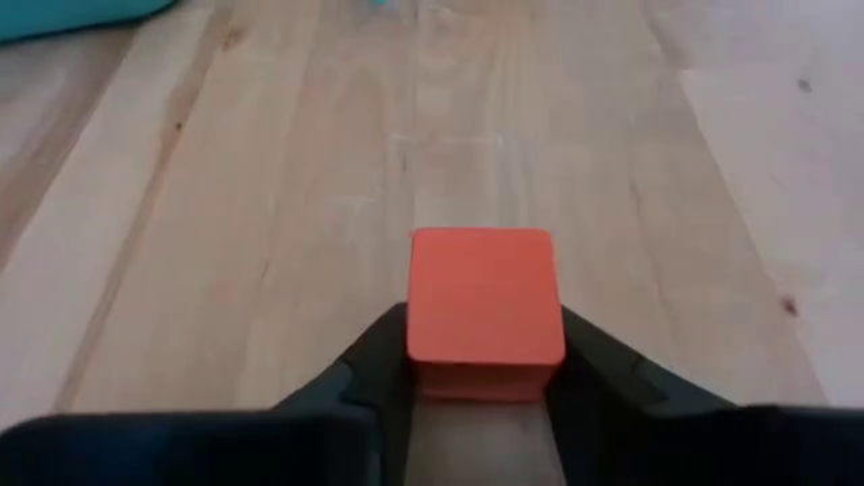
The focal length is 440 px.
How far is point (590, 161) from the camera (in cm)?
12.8
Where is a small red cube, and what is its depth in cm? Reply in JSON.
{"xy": [488, 311], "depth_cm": 8.3}
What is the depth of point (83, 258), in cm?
13.4
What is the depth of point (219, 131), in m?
0.156
